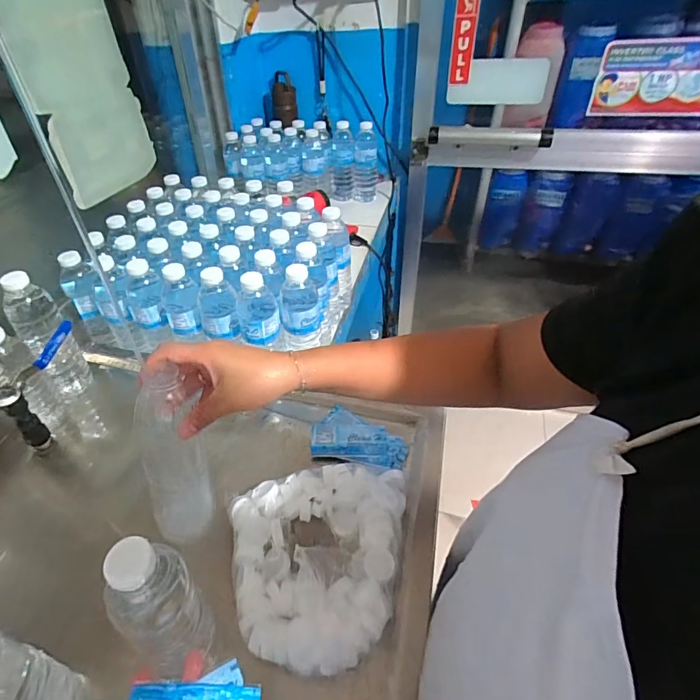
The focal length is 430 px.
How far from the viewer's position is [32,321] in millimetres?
556

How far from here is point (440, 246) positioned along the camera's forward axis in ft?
8.054

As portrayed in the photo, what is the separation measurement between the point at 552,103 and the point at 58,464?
2.178 m

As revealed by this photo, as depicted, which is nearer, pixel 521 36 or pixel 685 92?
pixel 685 92

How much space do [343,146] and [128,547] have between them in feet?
3.519

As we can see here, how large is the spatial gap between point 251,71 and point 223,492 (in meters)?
1.060

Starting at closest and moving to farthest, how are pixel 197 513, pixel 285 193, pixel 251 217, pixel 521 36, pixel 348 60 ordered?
1. pixel 197 513
2. pixel 251 217
3. pixel 285 193
4. pixel 348 60
5. pixel 521 36

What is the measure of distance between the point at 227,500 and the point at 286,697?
0.678ft

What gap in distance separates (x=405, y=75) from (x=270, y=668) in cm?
128.6

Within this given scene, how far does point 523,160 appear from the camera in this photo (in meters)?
1.147

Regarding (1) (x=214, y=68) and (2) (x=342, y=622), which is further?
(1) (x=214, y=68)

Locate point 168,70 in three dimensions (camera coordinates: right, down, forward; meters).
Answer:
(-0.444, -0.681, 0.980)

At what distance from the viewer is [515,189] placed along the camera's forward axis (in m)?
2.129

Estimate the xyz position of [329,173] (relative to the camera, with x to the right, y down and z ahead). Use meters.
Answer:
(-0.058, -0.473, 1.131)

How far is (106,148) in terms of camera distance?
738mm

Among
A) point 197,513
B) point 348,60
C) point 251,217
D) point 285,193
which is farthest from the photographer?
point 348,60

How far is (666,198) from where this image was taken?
190.9 centimetres

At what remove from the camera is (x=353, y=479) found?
52.7cm

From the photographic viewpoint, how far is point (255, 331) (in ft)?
2.033

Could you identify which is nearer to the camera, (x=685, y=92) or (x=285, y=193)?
(x=285, y=193)

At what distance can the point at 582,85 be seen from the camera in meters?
1.811

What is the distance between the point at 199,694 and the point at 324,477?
0.782 ft

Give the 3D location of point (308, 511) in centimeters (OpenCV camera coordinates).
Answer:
(-5.2, 18.7, 51.7)
